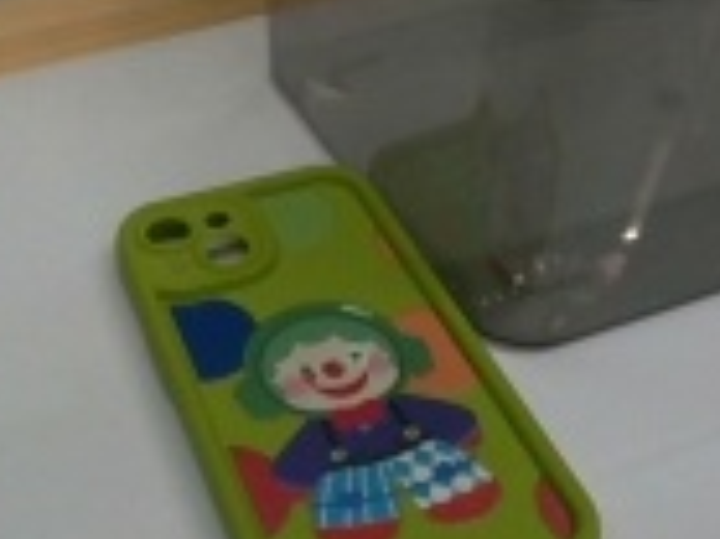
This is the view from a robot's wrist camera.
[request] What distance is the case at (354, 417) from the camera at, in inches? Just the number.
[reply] 10.3
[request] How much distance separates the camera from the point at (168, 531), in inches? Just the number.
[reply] 9.8
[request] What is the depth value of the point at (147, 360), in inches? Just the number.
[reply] 11.4
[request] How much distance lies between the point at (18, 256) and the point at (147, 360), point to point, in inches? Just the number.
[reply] 2.3
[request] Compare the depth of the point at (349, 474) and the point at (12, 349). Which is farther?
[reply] point at (12, 349)
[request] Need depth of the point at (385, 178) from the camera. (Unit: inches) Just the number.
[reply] 12.6
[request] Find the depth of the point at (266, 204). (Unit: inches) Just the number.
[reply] 12.7
